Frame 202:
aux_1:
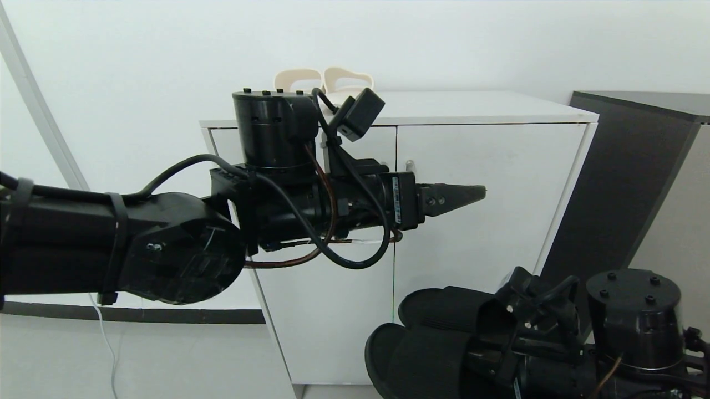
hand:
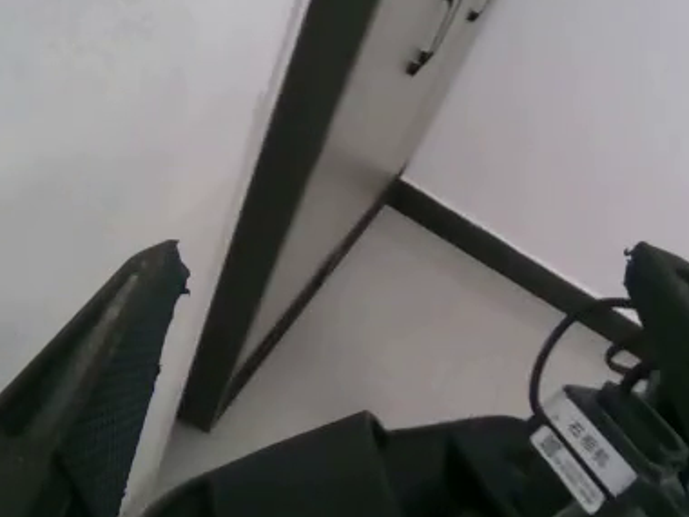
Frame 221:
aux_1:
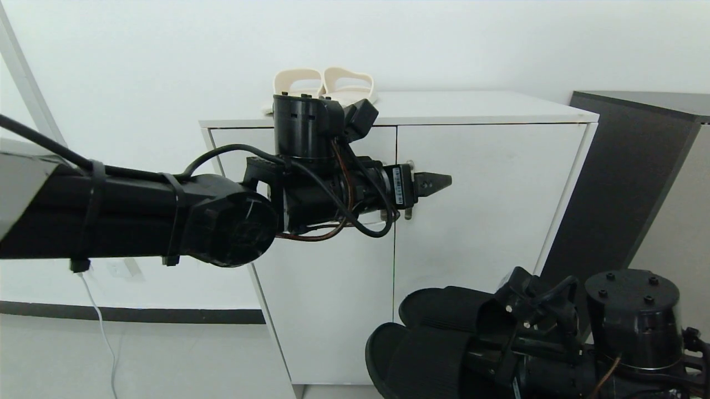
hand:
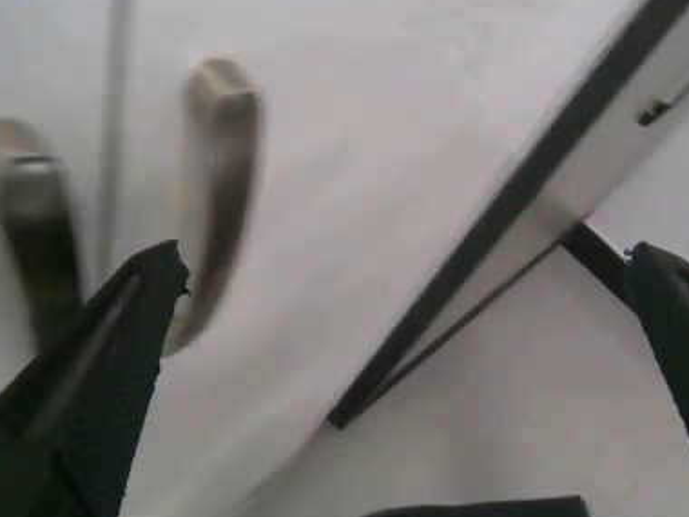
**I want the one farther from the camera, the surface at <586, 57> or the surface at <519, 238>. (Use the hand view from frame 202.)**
Farther: the surface at <519, 238>

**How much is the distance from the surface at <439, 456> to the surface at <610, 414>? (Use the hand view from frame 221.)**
My estimate is 32.4 cm.

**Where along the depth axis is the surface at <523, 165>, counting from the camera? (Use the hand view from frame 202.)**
Roughly 103.0 cm from the viewpoint.

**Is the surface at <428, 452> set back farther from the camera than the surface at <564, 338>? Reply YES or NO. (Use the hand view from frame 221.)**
NO.

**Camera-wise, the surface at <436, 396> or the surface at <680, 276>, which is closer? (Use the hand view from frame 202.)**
The surface at <680, 276> is closer to the camera.

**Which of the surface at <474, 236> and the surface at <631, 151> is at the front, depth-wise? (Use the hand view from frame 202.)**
The surface at <631, 151> is closer.

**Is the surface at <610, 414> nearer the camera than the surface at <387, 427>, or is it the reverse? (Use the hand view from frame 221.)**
Should be the surface at <387, 427>.

